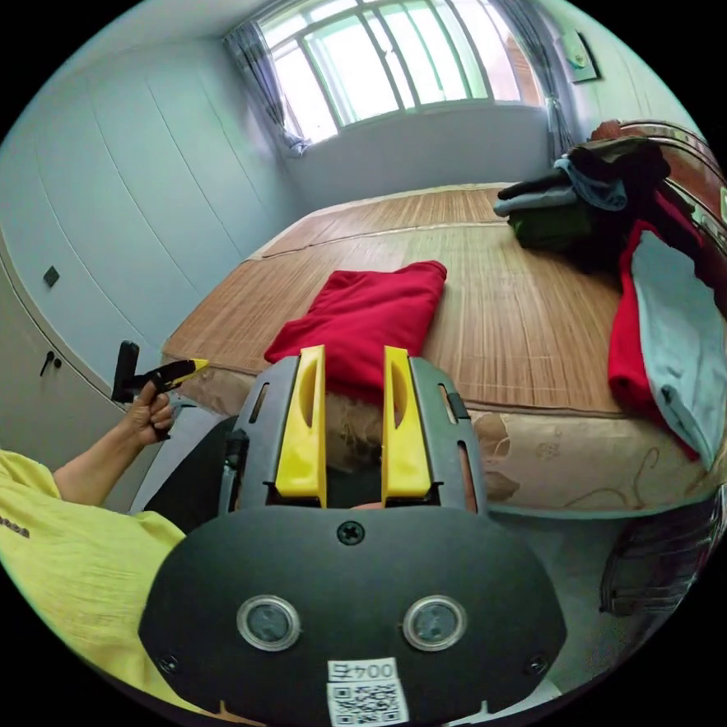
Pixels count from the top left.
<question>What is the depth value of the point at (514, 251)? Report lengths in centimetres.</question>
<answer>58.0 cm.</answer>
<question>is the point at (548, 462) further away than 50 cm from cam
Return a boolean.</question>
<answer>false</answer>
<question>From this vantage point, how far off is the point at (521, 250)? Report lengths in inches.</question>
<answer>It's roughly 22.5 in from the lens.</answer>
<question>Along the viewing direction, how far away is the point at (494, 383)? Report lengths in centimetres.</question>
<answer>Maybe 35.9 cm.</answer>
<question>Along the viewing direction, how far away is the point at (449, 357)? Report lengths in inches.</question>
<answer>Close to 16.7 in.</answer>
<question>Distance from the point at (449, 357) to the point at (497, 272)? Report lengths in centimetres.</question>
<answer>Estimated: 33.1 cm.</answer>
